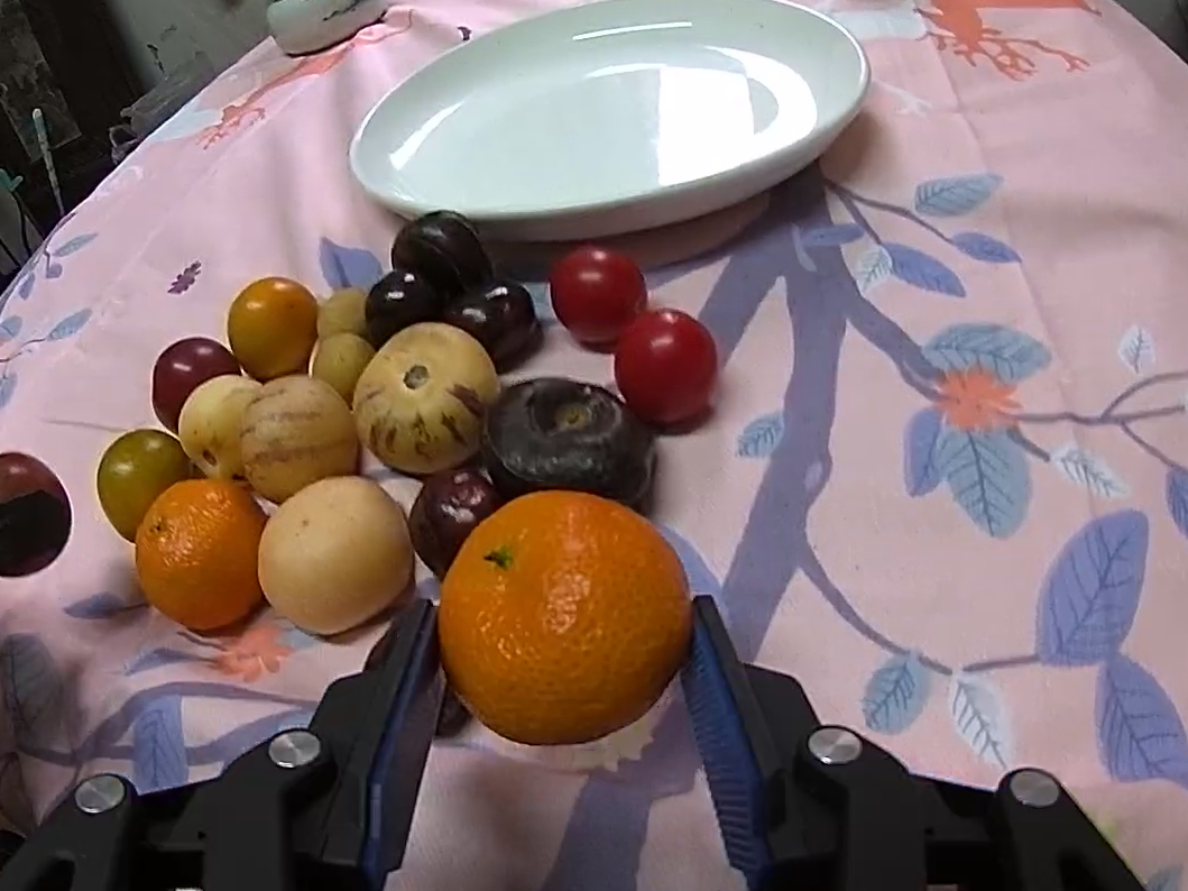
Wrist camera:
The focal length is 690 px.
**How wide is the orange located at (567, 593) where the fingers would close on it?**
I'd put it at 4.0cm.

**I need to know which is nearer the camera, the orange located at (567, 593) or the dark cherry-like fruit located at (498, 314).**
The orange is closer to the camera.

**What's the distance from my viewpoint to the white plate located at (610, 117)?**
The camera is 32.3cm from the white plate located at (610, 117).

